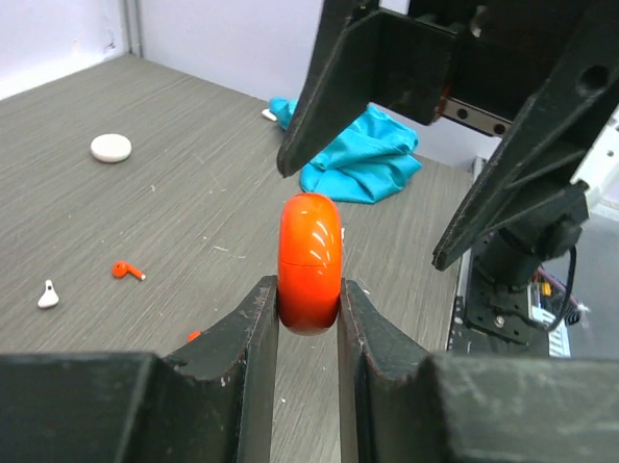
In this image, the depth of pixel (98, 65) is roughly 75.5 centimeters.
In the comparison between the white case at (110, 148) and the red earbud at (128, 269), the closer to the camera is the red earbud.
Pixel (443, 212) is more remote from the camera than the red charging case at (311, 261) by 47.5 centimeters.
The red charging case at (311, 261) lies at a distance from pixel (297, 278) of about 0.6 centimeters.
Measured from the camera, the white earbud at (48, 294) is 36.7 centimeters away.
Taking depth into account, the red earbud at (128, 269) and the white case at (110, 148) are 21.5 centimeters apart.
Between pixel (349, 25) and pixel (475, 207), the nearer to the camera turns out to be pixel (475, 207).
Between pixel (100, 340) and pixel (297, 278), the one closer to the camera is pixel (297, 278).
